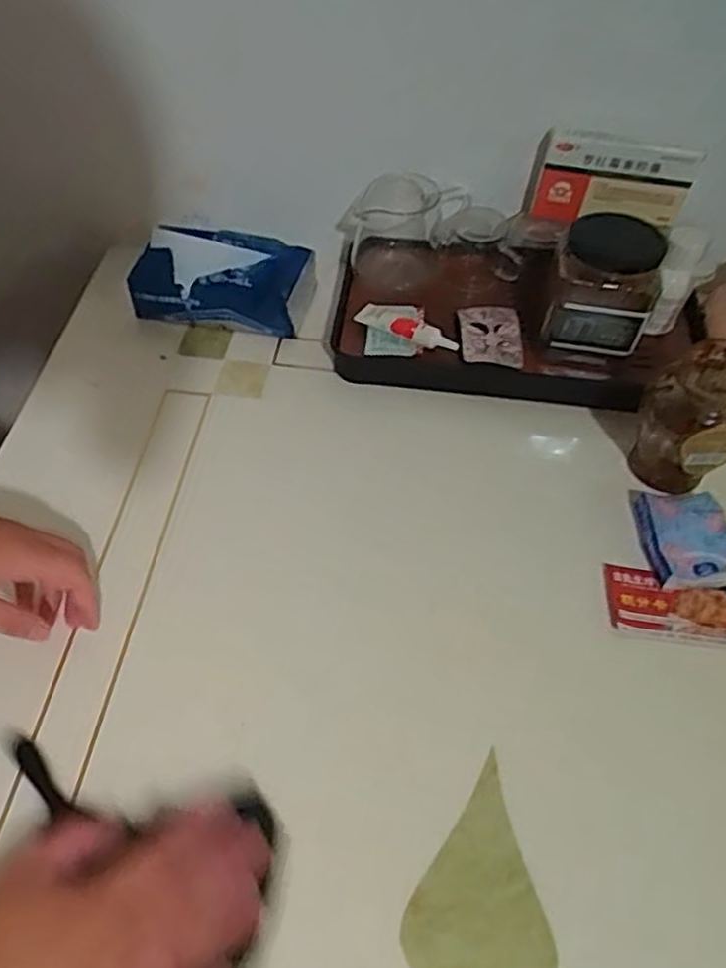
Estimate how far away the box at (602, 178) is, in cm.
59.8
